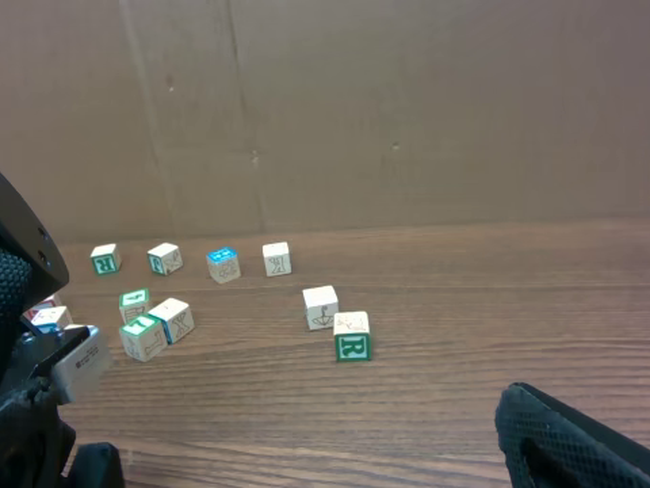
Query: After the wrist spins the camera 360 degrees about its viewing axis, where does the blue-marked cube at 225,270 appear, left or right?
Result: Left
Query: Placing a thin print of this photo face down on a lightbox and looking down through the paper, which side would the blue-marked cube at 225,270 appear on: right or left?
Result: Right
